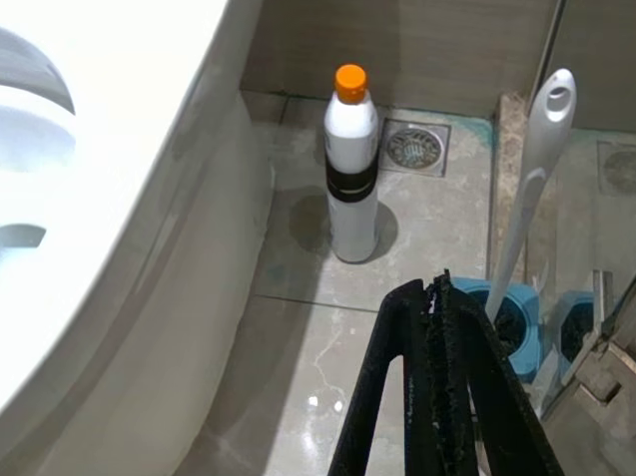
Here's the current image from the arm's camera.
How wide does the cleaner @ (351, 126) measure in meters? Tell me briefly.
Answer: About 0.054 m.
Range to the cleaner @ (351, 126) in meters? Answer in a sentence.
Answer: That's 0.649 m.
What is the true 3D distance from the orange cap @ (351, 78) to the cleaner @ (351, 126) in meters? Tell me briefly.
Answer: 0.045 m or so.
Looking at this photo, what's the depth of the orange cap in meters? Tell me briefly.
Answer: About 0.628 m from the camera.
